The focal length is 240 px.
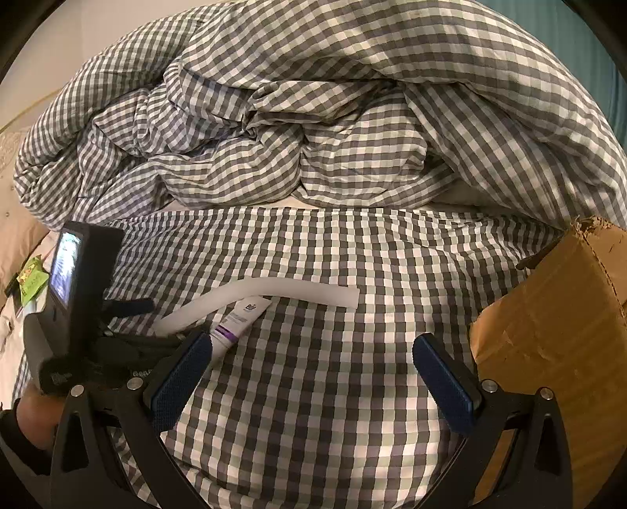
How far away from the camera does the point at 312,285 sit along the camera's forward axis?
0.814ft

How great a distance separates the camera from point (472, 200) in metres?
0.28

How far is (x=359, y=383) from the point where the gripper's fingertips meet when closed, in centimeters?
8.5

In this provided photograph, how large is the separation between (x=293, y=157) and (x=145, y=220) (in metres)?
0.29

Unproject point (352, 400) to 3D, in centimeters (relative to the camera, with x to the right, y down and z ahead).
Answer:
(3.0, 10.8, 16.7)

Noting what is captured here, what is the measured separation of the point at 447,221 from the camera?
11.01 inches

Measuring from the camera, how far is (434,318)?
0.21 meters

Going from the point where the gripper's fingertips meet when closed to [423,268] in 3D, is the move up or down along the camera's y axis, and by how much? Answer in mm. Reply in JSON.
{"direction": "up", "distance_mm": 31}

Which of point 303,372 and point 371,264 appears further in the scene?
point 371,264

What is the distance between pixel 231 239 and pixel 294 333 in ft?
0.52

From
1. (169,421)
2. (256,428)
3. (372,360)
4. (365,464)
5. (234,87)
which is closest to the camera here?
(169,421)

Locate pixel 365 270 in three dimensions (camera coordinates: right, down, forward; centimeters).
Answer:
(5.4, 0.8, 25.3)

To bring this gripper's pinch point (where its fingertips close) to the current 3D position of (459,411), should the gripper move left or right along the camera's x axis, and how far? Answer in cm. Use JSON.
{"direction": "right", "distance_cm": 4.9}

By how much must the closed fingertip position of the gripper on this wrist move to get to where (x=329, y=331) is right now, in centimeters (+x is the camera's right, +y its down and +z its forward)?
(1.3, 2.6, 8.6)

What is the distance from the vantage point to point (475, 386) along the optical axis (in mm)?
63

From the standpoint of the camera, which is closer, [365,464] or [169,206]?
[365,464]

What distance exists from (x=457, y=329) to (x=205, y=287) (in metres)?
0.27

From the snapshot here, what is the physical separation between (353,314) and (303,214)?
0.15 meters

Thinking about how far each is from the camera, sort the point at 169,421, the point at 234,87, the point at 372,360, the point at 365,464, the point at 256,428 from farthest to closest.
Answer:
the point at 234,87
the point at 372,360
the point at 256,428
the point at 365,464
the point at 169,421

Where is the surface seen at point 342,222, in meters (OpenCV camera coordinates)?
(0.035, -0.050, 0.299)

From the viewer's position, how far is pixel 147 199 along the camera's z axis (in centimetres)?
35.2

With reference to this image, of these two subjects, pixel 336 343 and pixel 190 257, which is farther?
pixel 190 257

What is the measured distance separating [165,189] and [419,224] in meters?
0.42

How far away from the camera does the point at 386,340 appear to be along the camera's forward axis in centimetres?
20.0

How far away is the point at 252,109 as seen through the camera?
0.25 m

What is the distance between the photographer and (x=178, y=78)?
21.3cm

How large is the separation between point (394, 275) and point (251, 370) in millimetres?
170
